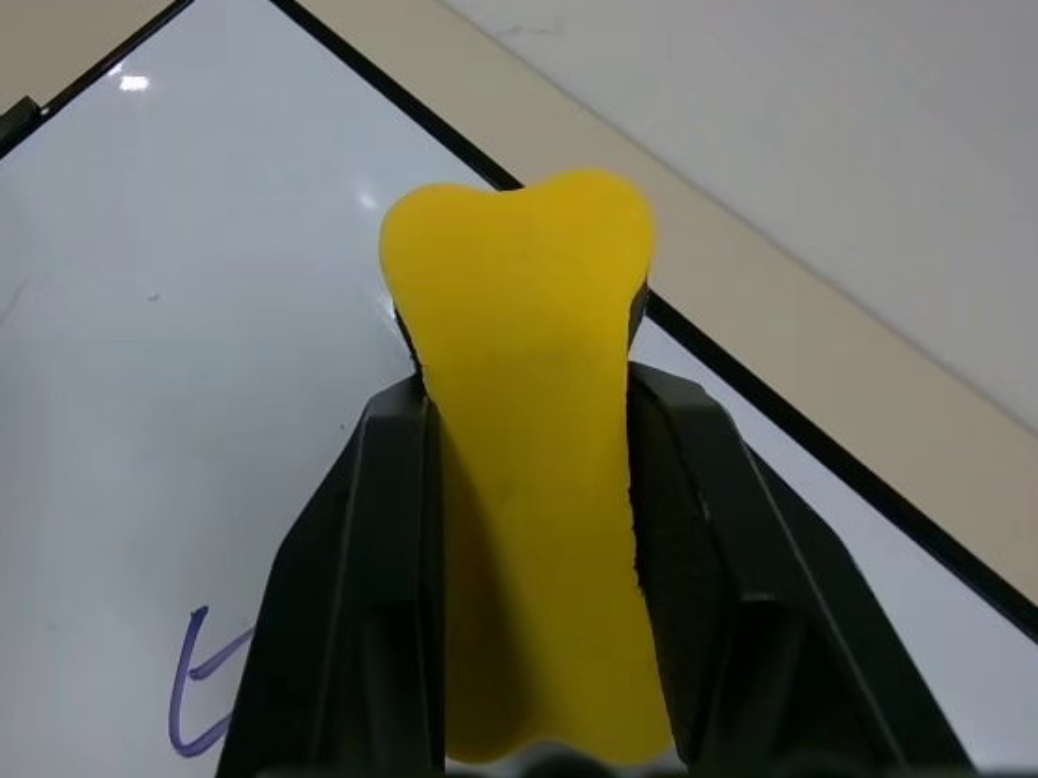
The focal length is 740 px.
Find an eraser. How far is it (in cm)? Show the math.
Location: (526, 446)
Edge pixels: (514, 191), (545, 742)
Size in the image = sqrt((545 - 514)^2 + (742 - 191)^2) = 552 px
Real size: about 6.4 cm
Distance from the camera = focal length * real size / size in the image = 740 * 6.4 / 552 = 8.6 cm
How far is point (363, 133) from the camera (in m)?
0.166
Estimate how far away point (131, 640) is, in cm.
14.2
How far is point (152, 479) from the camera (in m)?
0.152
